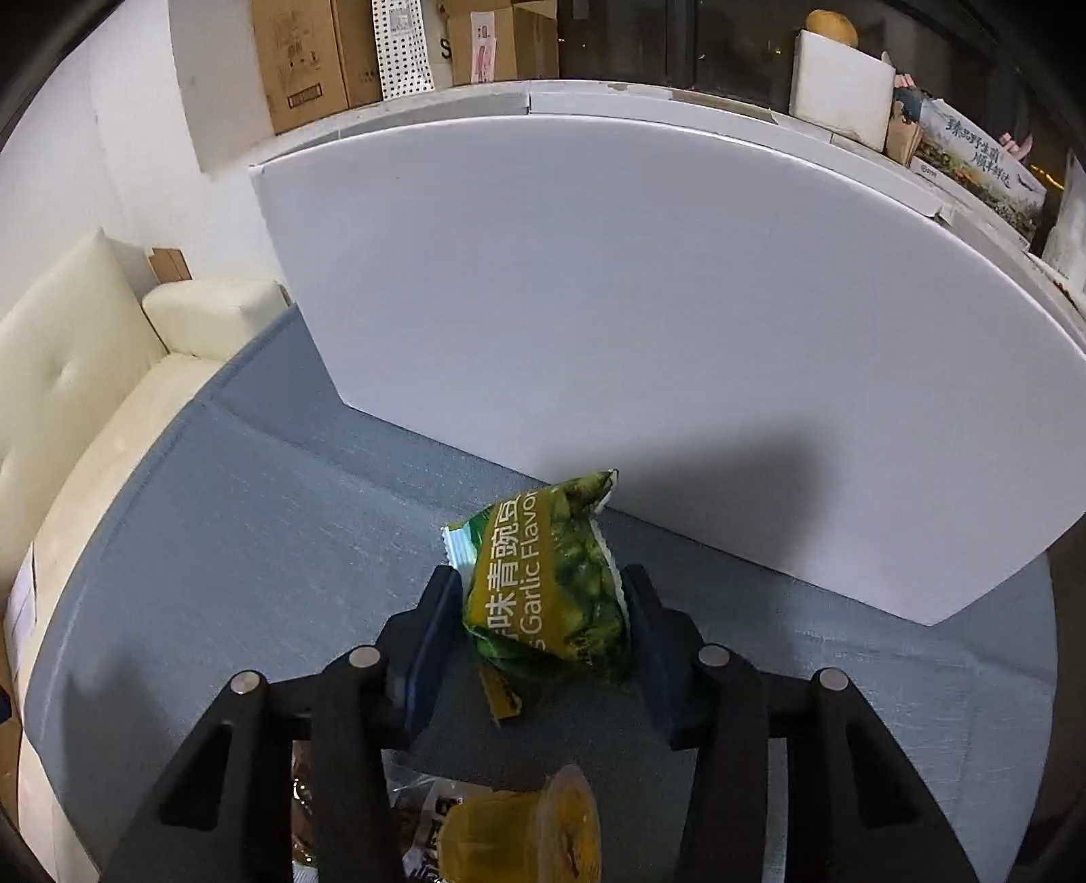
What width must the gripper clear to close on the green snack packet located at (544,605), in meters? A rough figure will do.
Around 0.04m across.
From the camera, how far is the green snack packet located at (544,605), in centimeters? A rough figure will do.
Looks like 9cm.
